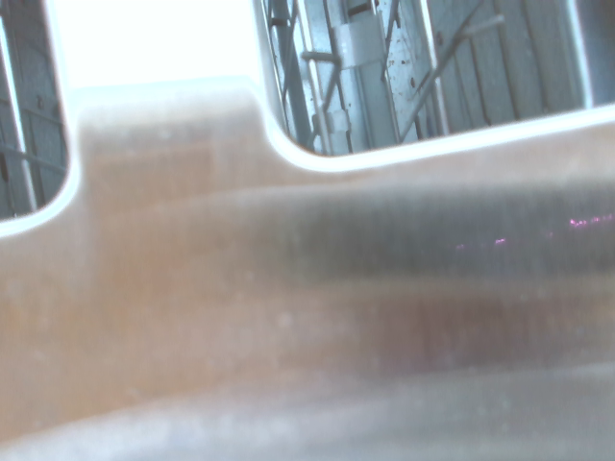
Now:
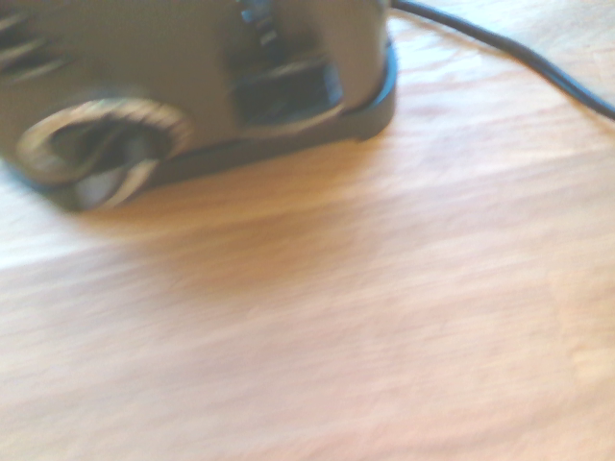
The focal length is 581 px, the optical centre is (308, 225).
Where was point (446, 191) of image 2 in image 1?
out of view
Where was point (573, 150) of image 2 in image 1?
out of view
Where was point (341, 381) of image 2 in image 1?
out of view
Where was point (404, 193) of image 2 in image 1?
out of view
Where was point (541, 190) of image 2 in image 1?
out of view
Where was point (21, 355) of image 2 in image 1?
out of view
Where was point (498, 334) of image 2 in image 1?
out of view
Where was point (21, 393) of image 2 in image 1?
out of view
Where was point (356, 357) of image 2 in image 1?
out of view
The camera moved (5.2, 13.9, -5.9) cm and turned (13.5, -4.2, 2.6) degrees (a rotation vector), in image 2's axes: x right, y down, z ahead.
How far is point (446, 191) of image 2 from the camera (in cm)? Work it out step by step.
Match in image 1: out of view, so can't triangulate
Estimated depth ≈ 23.0 cm
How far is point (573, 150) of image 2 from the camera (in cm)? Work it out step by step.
Match in image 1: out of view, so can't triangulate
Estimated depth ≈ 23.1 cm
